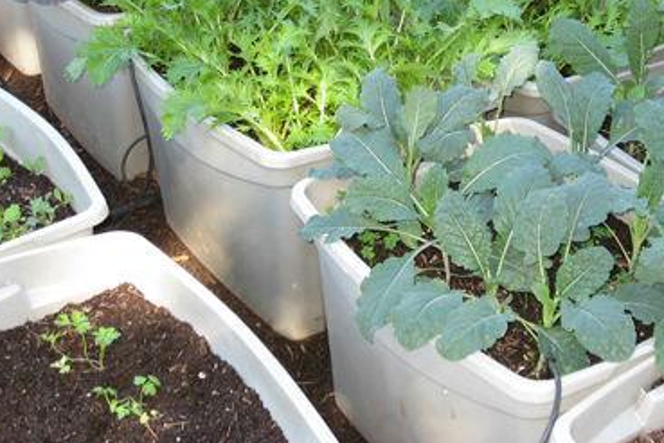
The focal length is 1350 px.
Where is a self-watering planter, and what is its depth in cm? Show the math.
Location: (238, 211)
Opposite edges: (141, 63), (317, 330)
Apparent span = √((317 − 141)² + (330 − 63)²) = 320 px
Physical span ≈ 52.1 cm
Depth = focal length × physical span / apparent span = 1350 × 52.1 / 320 = 219.8 cm
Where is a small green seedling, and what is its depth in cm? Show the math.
Location: (81, 332)
Opposite edges: (40, 335), (112, 343)
Apparent span = √((112 − 40)² + (343 − 335)²) = 72 px
Physical span ≈ 10.4 cm
Depth = focal length × physical span / apparent span = 1350 × 10.4 / 72 = 195.0 cm
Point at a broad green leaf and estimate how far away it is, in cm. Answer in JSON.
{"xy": [641, 35], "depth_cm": 212.8}
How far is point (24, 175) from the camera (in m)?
2.270
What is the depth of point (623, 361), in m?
1.680
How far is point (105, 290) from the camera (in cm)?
201.6
